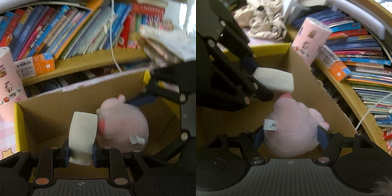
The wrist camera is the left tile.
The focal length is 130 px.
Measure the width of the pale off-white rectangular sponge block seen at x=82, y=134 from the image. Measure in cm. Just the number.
2.6
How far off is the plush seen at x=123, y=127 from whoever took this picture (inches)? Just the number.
6.1
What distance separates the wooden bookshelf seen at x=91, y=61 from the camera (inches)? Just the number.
15.8
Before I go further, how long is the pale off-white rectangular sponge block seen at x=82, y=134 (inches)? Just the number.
2.3
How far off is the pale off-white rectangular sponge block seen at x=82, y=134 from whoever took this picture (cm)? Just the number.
13.5
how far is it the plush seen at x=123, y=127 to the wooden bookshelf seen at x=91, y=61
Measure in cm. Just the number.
30.2
